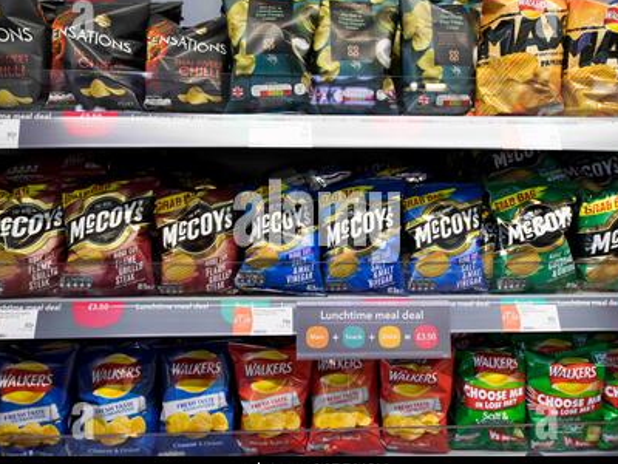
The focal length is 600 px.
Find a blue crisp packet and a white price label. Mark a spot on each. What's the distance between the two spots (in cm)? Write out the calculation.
Blue crisp packet: pixel (363, 235), depth ≈ 101.1 cm
White price label: pixel (280, 133), depth ≈ 91.0 cm
Difference in the image plane ≈ 20.3 cm
Depth difference = 101.1 - 91.0 = 10.1 cm
Distance = √(difference in the image plane² + depth difference²) = √(20.3² + 10.1²) = 22.7 cm
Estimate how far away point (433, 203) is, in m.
1.039
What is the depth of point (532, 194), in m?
1.033
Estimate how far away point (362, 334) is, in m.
0.939
